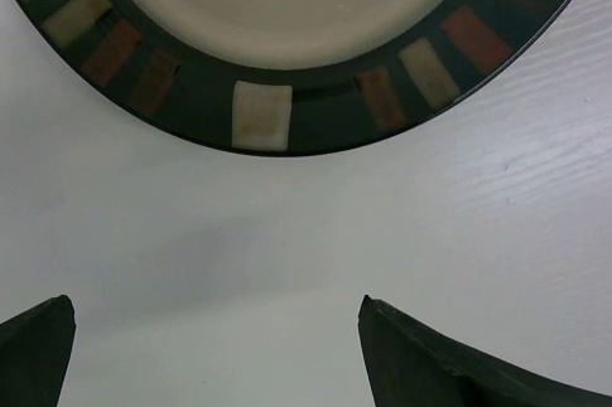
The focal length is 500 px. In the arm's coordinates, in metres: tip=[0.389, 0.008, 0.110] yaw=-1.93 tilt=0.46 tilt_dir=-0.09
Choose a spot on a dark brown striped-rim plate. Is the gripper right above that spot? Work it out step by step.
Dark brown striped-rim plate: pixel (216, 102)
Going straight down, the gripper lands at: (248, 201)
Error right in the image ≈ -0.011 m
Error up in the image ≈ 0.049 m
Image right, in the arm's axes = (cos(yaw), sin(yaw)) = (cos(-1.93), sin(-1.93)) = (-0.352, -0.936)
Image up, in the arm's axes = (-sin(yaw), cos(yaw)) = (0.936, -0.352)
Move = error right · image right + error up · image up = -0.011 · (-0.352, -0.936) + 0.049 · (0.936, -0.352) = (0.050, -0.007) m
Target = tip + move = (0.389, 0.008) + (0.050, -0.007) = (0.439, 0.001) m
Length of the move = √(0.050² + (-0.007)²) = 0.050 m
Lined up (within 0.02 m)? 0.050 ≥ 0.02, so no
